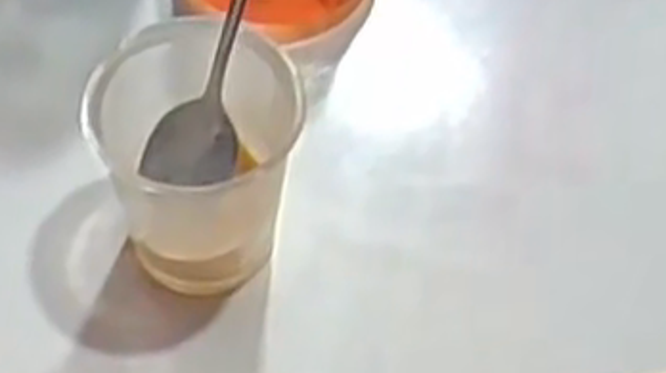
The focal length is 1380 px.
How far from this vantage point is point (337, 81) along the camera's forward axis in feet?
2.213

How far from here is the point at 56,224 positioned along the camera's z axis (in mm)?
631

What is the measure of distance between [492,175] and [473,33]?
89 mm

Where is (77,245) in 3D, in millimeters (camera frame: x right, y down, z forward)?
(-117, 27, 623)

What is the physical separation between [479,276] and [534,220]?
0.040 meters

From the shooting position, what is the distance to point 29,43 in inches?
27.23

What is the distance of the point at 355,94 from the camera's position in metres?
0.674

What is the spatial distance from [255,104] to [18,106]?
155mm

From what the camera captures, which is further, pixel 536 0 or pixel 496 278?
pixel 536 0

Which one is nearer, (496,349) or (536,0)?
(496,349)

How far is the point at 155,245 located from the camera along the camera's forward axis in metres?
0.609

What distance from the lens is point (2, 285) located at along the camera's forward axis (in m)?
0.652

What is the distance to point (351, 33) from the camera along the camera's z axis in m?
0.691

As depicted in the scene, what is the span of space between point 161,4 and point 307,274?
17.9cm

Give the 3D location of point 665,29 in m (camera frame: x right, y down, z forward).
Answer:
(0.165, -0.079, 0.718)

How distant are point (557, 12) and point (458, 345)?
0.652 feet

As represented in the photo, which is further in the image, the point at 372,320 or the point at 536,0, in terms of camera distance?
the point at 536,0

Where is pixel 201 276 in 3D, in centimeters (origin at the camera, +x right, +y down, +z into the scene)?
(-5.8, 4.0, 60.8)

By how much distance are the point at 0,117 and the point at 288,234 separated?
0.538ft

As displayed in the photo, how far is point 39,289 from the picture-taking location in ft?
2.031

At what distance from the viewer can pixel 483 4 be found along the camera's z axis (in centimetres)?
72.7
